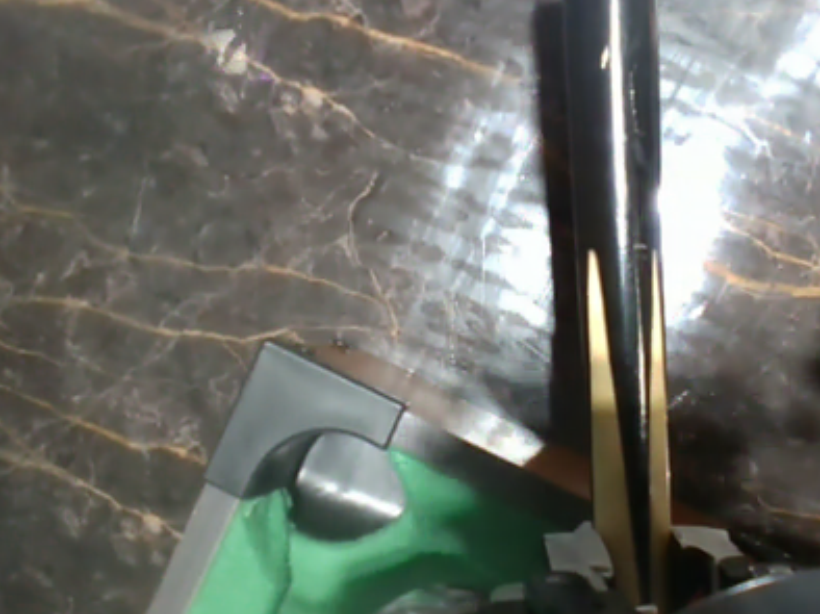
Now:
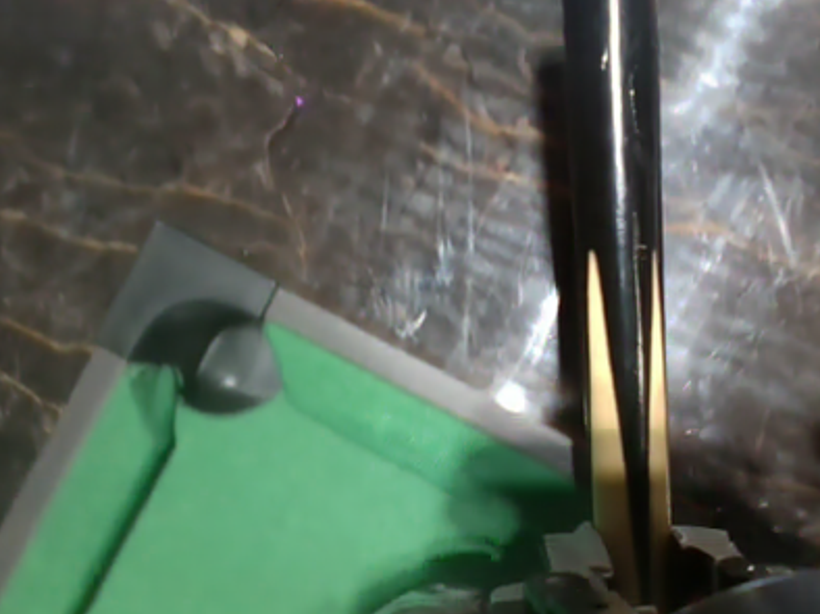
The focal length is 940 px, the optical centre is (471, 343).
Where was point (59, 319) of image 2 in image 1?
[134, 416]
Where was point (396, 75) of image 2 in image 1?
[489, 133]
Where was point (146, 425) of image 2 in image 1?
[263, 566]
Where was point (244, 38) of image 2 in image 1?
[320, 98]
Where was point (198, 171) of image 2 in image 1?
[277, 247]
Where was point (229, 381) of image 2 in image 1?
[335, 489]
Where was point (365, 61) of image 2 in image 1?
[454, 118]
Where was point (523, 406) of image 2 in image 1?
hidden
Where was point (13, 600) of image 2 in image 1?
out of view
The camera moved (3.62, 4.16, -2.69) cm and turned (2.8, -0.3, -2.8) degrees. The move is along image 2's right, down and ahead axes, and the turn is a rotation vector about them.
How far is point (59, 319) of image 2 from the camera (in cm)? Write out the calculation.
Match in image 1: (134, 416)
Lens distortion: small
Without the rotation = (134, 416) rotated by (-2.8, 0.3, 2.8) degrees = (134, 446)
Parallax in y = 446 − 319 = 127 px
Pixels from centre = 446 − 343 = 103 px
Depth = (focal length × move down − pixels from centre × move ahead) / parallax = (940 × 4.16 − 103 × (-2.69)) / 127 = (3910.4 − (-277.07)) / 127 = 4187.47 / 127 = 33.0 cm
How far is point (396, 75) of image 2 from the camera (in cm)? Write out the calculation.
Match in image 1: (489, 133)
Lens distortion: small
Without the rotation = (489, 133) rotated by (-2.8, 0.3, 2.8) degrees = (503, 182)
Parallax in x = 503 − 396 = 107 px
Pixels from centre = 503 − 471 = 32 px
Depth = (focal length × move right − pixels from centre × move ahead) / parallax = (940 × 3.62 − 32 × (-2.69)) / 107 = (3402.8 − (-86.08)) / 107 = 3488.88 / 107 = 32.6 cm
